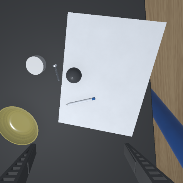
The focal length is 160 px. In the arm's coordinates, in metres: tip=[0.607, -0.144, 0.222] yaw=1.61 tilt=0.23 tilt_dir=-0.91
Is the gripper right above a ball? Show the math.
Ball: pixel (73, 75)
Where the gripper would land: (93, 82)
Offset right in the picture ~ -0.045 m
Offset up in the picture ~ 0.028 m
Picture right, in the arm's axes = (cos(yaw), sin(yaw)) = (cos(1.61), sin(1.61)) = (-0.039, 0.999)
Picture up, in the arm's axes = (-sin(yaw), cos(yaw)) = (-0.999, -0.039)
Move = offset right * picture right + offset up * picture up = -0.045 * (-0.039, 0.999) + 0.028 * (-0.999, -0.039) = (-0.026, -0.046) m
New position = tip + move = (0.607, -0.144) + (-0.026, -0.046) = (0.581, -0.190) m
Distance to move = sqrt((-0.026)**2 + (-0.046)**2) = 0.053 m
Lined up (within 0.02 m)? 0.053 >= 0.02, so no
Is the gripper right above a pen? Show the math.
Pen: pixel (81, 101)
Where the gripper would land: (93, 82)
Offset right in the picture ~ -0.030 m
Offset up in the picture ~ -0.055 m
Picture right, in the arm's axes = (cos(yaw), sin(yaw)) = (cos(1.61), sin(1.61)) = (-0.039, 0.999)
Picture up, in the arm's axes = (-sin(yaw), cos(yaw)) = (-0.999, -0.039)
Move = offset right * picture right + offset up * picture up = -0.030 * (-0.039, 0.999) + (-0.055) * (-0.999, -0.039) = (0.056, -0.028) m
New position = tip + move = (0.607, -0.144) + (0.056, -0.028) = (0.663, -0.172) m
Distance to move = sqrt(0.056**2 + (-0.028)**2) = 0.063 m
Lined up (within 0.02 m)? 0.063 >= 0.02, so no
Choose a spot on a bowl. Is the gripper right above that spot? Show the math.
Bowl: pixel (17, 125)
Where the gripper would land: (93, 82)
Offset right in the picture ~ -0.236 m
Offset up in the picture ~ -0.159 m
Picture right, in the arm's axes = (cos(yaw), sin(yaw)) = (cos(1.61), sin(1.61)) = (-0.039, 0.999)
Picture up, in the arm's axes = (-sin(yaw), cos(yaw)) = (-0.999, -0.039)
Move = offset right * picture right + offset up * picture up = -0.236 * (-0.039, 0.999) + (-0.159) * (-0.999, -0.039) = (0.168, -0.230) m
New position = tip + move = (0.607, -0.144) + (0.168, -0.230) = (0.775, -0.374) m
Distance to move = sqrt(0.168**2 + (-0.230)**2) = 0.285 m
Lined up (within 0.02 m)? 0.285 >= 0.02, so no
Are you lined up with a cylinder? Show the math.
Cylinder: pixel (35, 65)
Where the gripper would land: (93, 82)
Offset right in the picture ~ -0.146 m
Offset up in the picture ~ 0.046 m
Picture right, in the arm's axes = (cos(yaw), sin(yaw)) = (cos(1.61), sin(1.61)) = (-0.039, 0.999)
Picture up, in the arm's axes = (-sin(yaw), cos(yaw)) = (-0.999, -0.039)
Move = offset right * picture right + offset up * picture up = -0.146 * (-0.039, 0.999) + 0.046 * (-0.999, -0.039) = (-0.040, -0.148) m
New position = tip + move = (0.607, -0.144) + (-0.040, -0.148) = (0.567, -0.292) m
Distance to move = sqrt((-0.040)**2 + (-0.148)**2) = 0.153 m
Lined up (within 0.02 m)? 0.153 >= 0.02, so no
